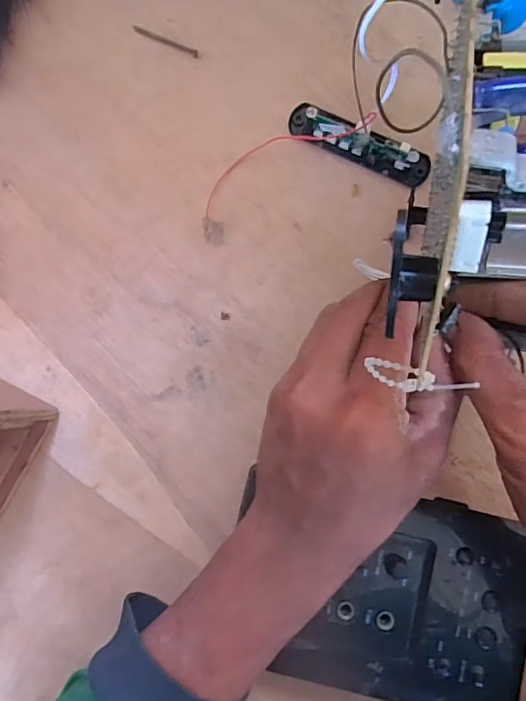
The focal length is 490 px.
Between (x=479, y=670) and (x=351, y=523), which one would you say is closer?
(x=351, y=523)

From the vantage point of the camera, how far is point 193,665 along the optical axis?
0.764 feet

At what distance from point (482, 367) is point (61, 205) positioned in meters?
0.293

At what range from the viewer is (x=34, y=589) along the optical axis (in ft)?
1.062

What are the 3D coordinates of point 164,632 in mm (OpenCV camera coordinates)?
(-49, 141, 247)

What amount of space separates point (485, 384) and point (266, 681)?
0.246m

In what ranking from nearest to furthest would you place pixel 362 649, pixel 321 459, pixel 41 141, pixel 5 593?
pixel 321 459, pixel 362 649, pixel 5 593, pixel 41 141

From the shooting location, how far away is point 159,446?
0.335 m

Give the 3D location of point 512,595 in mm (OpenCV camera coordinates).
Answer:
(138, 136, 274)

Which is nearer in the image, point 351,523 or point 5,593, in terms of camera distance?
point 351,523

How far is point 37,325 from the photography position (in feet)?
1.115

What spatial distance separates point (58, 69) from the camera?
0.359 metres

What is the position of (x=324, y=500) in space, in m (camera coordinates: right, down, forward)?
(0.027, 0.065, 0.213)

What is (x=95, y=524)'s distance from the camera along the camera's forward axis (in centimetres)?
32.7

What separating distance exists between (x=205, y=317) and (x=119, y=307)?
60 millimetres

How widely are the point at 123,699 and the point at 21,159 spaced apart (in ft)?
1.123

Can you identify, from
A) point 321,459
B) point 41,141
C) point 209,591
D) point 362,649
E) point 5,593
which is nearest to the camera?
point 321,459

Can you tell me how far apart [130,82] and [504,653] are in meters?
0.436

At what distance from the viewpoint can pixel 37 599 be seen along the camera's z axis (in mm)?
323

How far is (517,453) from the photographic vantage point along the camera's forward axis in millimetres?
193

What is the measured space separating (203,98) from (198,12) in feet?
0.222

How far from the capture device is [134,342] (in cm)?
34.1

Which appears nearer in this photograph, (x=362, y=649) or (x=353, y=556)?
(x=353, y=556)
